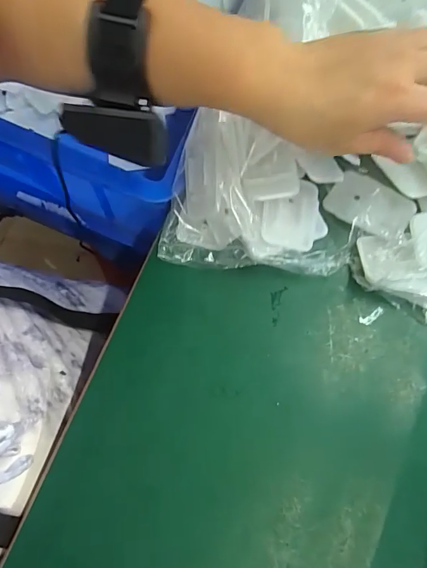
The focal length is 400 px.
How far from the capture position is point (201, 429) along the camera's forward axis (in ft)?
0.999

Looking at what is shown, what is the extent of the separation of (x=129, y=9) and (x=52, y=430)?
11.70 inches

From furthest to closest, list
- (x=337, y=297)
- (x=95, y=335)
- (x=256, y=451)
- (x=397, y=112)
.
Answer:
(x=95, y=335)
(x=337, y=297)
(x=256, y=451)
(x=397, y=112)

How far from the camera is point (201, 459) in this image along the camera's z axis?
29.6 centimetres

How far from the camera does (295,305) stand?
1.062 ft

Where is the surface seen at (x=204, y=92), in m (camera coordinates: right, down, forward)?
(-0.006, -0.116, 0.267)

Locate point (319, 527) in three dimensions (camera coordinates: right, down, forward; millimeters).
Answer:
(79, 182, 271)

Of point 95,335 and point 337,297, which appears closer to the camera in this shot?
point 337,297

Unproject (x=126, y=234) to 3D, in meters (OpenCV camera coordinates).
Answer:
(-0.099, -0.050, 0.463)

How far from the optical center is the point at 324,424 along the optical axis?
29.7 centimetres

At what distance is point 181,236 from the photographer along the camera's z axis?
1.107 ft

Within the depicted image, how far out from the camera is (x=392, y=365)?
1.021 feet

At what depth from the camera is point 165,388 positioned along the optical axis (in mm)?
311

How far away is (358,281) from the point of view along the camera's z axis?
32.5cm

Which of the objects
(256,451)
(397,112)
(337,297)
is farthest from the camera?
(337,297)

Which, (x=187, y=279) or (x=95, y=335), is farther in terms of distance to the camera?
(x=95, y=335)

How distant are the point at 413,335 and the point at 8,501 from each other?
34.3cm

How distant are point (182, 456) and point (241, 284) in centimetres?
14.7

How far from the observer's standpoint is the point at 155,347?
317 millimetres

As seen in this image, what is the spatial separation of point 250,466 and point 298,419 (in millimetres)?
52

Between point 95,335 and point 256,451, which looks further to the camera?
point 95,335

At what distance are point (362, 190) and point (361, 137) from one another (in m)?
0.084

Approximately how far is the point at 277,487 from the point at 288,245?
188 millimetres
